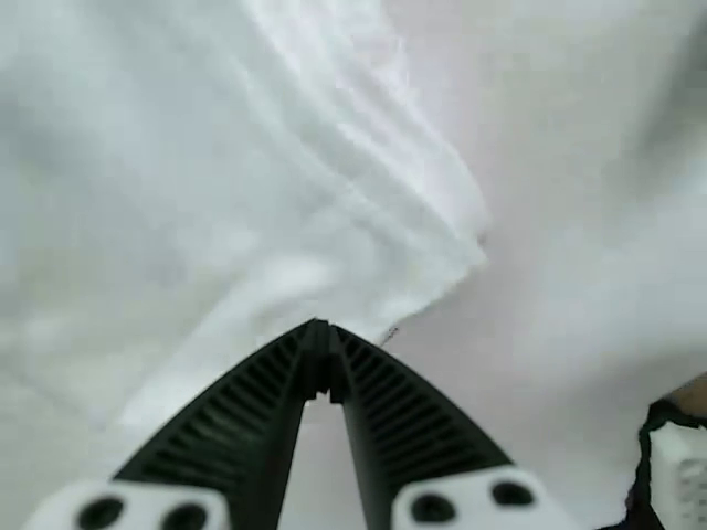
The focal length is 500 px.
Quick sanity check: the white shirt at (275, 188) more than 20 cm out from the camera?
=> no
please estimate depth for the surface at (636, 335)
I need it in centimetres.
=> Its depth is about 18.7 cm.
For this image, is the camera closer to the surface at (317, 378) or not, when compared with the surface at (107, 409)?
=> yes
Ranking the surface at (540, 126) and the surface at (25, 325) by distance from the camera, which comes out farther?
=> The surface at (25, 325), I'd say.
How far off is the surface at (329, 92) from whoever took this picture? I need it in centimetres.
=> Maybe 14.7 cm.
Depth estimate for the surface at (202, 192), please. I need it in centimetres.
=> Around 16.2 cm.
